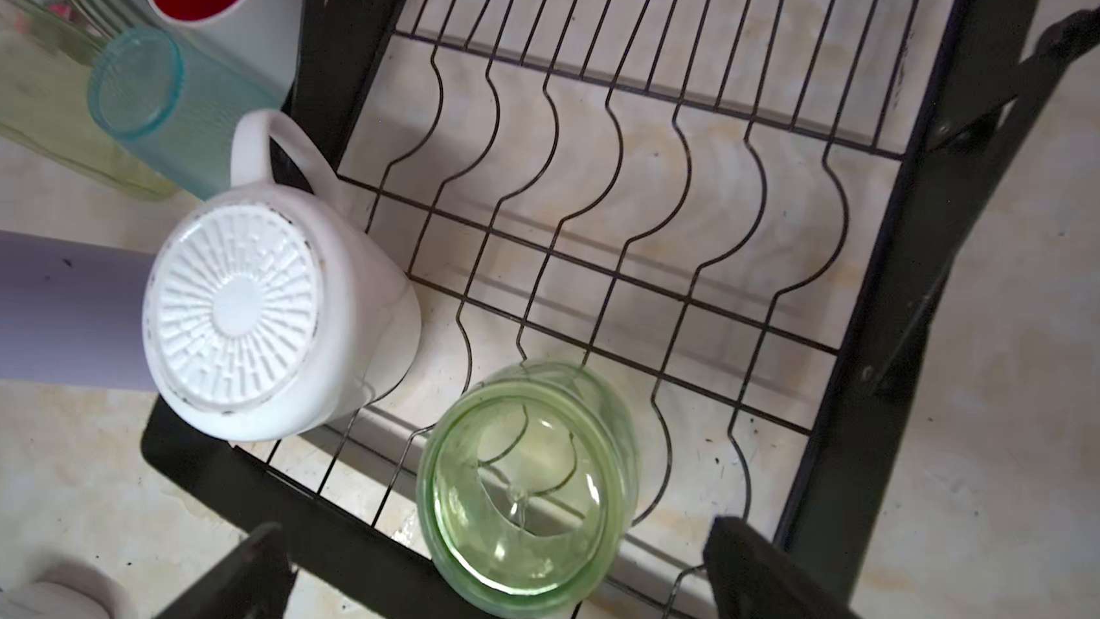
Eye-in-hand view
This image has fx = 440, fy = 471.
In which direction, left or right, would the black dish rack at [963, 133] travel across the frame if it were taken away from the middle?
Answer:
right
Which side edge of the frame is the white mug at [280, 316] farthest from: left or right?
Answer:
right
